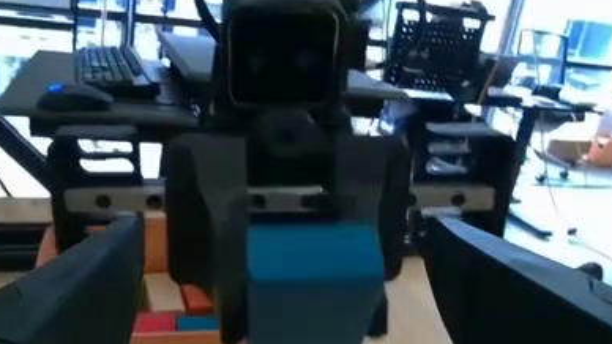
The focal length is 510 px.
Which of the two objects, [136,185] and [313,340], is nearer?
[313,340]

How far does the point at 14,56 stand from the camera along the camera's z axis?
2642mm

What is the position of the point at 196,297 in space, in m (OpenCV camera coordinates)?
(-0.101, 0.114, 0.465)

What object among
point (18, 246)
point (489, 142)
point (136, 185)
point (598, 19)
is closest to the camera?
point (136, 185)

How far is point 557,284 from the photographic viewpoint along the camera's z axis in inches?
3.10

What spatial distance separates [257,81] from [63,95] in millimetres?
741

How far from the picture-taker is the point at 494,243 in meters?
0.094

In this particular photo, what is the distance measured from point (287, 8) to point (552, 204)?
384.6 centimetres

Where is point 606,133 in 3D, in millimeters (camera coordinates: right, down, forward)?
(2528, -337, 4687)

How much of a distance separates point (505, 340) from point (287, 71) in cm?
14.6

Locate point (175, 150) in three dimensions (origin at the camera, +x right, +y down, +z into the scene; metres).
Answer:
(-0.045, -0.007, 0.173)

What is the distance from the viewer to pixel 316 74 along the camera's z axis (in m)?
0.212

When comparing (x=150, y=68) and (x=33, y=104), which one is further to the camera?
(x=150, y=68)

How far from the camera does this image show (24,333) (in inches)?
2.29

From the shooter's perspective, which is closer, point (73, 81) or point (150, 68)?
point (73, 81)

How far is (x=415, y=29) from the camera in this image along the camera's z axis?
7.576ft

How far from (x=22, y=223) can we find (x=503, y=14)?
4.469 m

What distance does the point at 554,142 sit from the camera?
14.641 feet

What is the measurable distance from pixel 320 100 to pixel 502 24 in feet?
15.090

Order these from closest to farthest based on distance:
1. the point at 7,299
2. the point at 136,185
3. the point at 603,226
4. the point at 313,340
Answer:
the point at 7,299 < the point at 313,340 < the point at 136,185 < the point at 603,226

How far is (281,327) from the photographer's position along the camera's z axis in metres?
0.129

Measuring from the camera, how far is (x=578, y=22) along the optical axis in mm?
4632
